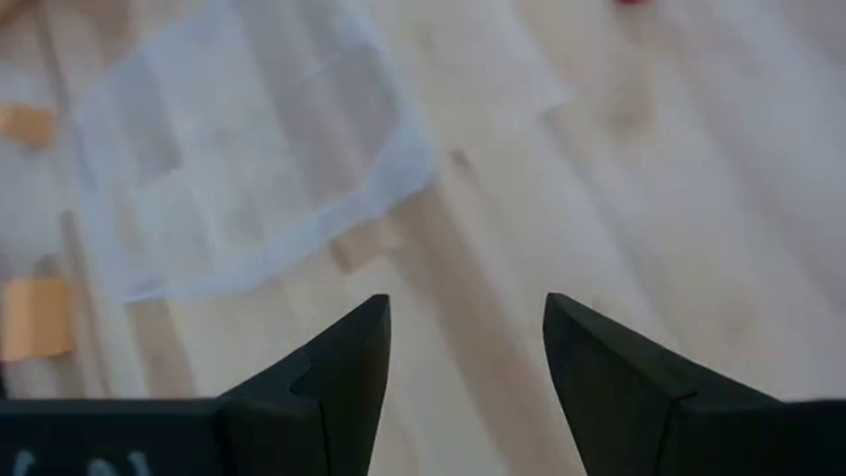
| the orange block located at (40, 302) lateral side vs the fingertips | left |
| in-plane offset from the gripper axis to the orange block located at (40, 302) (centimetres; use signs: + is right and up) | (-32.1, -10.9) |
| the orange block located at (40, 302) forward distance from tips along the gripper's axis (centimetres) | 20.4 |
